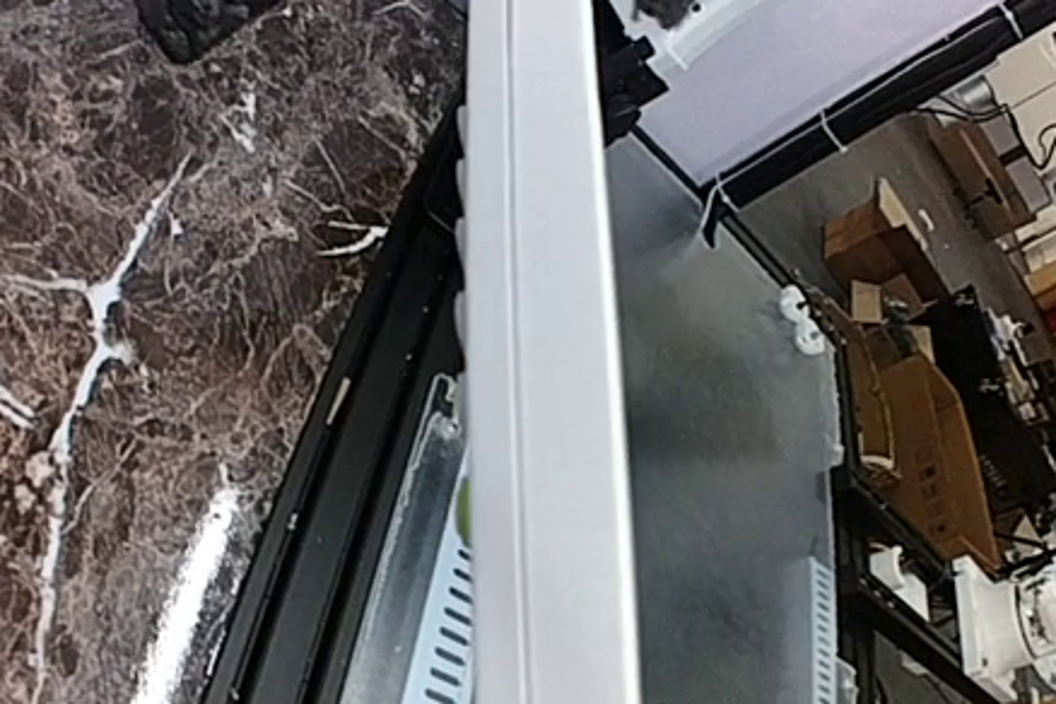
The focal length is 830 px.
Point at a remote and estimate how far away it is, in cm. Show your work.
Location: (546, 362)
Edges: (467, 411), (624, 407)
Span in pixels = sqrt((624 - 467)^2 + (411 - 407)^2) = 157 px
Actual span ≈ 1.5 cm
Distance = focal length * actual span / span in pixels = 830 * 1.5 / 157 = 7.9 cm
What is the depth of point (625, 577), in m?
0.072
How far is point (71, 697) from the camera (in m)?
0.245
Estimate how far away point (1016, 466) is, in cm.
324.4
